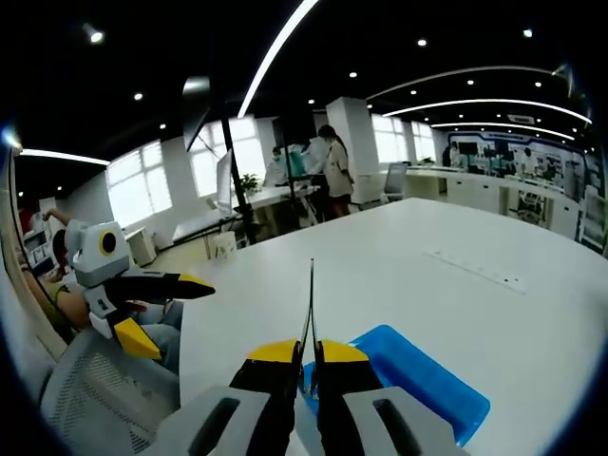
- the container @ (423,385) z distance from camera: 147 mm
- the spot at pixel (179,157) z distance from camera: 3248 mm
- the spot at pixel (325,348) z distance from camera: 88 mm
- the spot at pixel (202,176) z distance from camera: 3568 mm
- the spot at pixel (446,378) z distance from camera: 121 mm
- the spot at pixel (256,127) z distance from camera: 3733 mm
